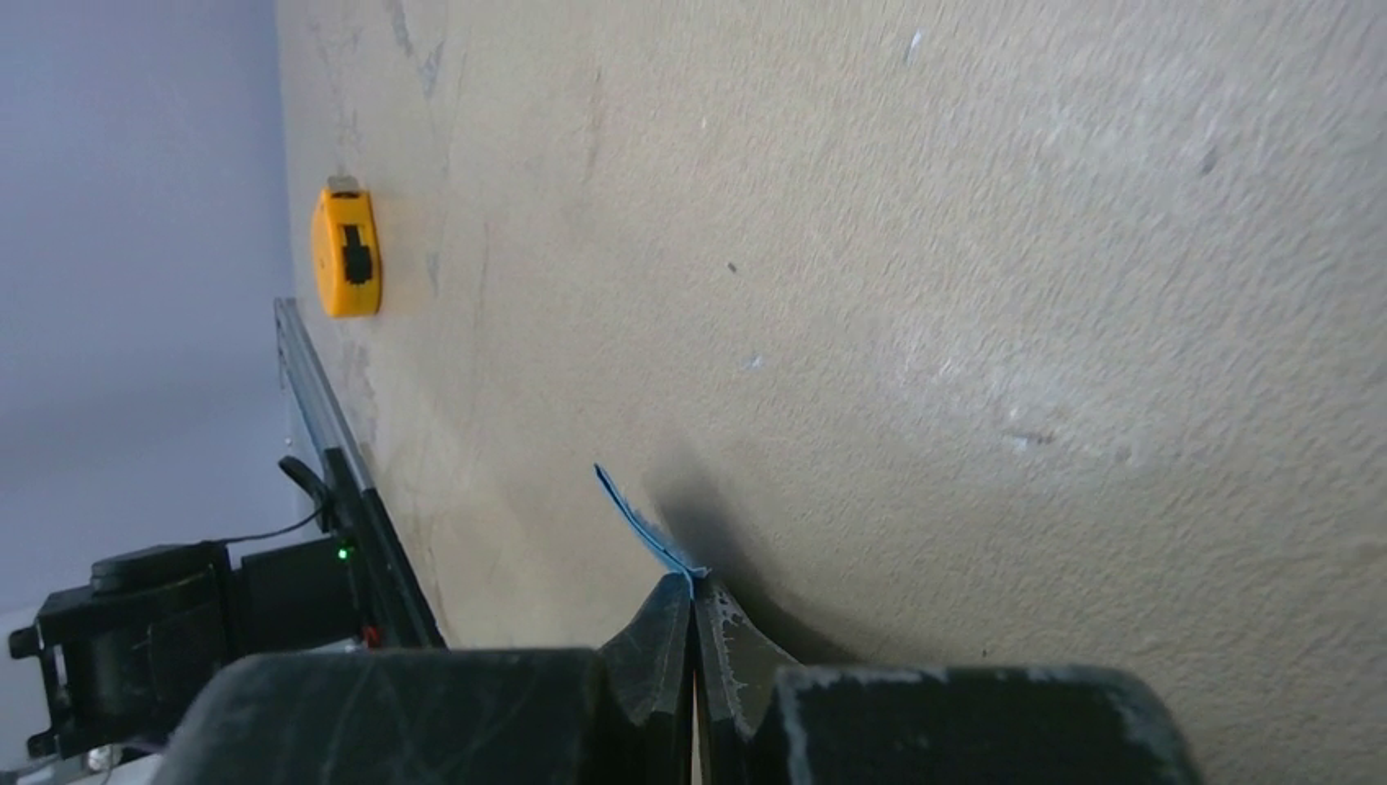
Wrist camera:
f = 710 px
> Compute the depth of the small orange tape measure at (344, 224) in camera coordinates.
Roughly 333mm
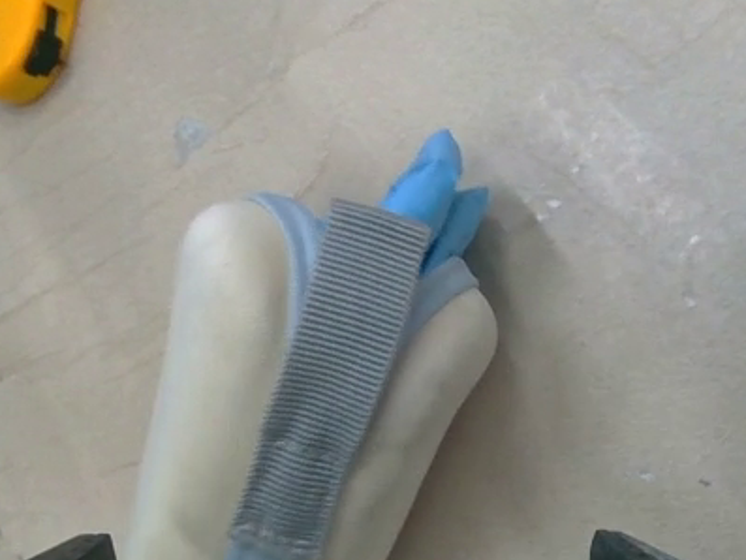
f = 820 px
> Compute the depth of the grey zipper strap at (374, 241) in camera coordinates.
Roughly 163mm
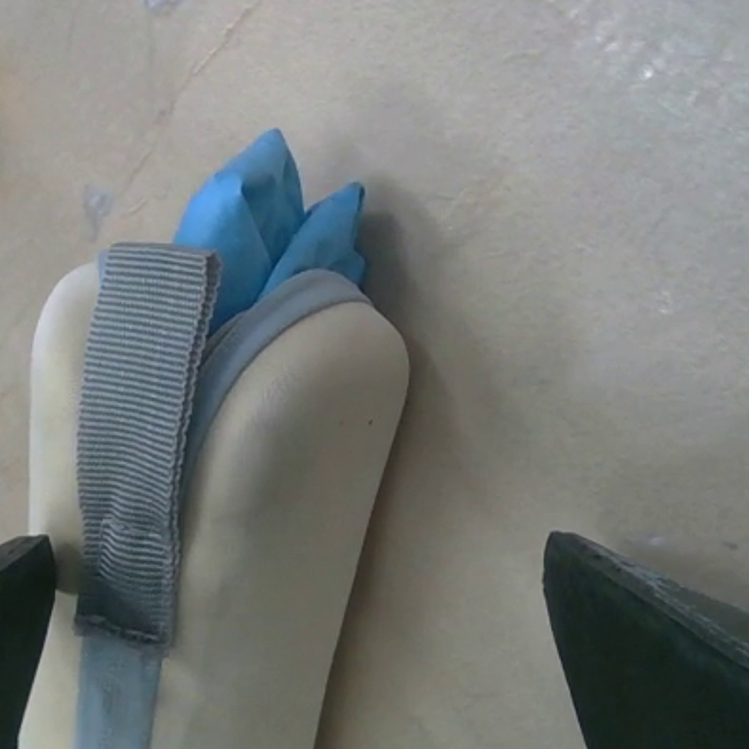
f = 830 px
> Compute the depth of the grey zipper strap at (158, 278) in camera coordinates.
Roughly 140mm
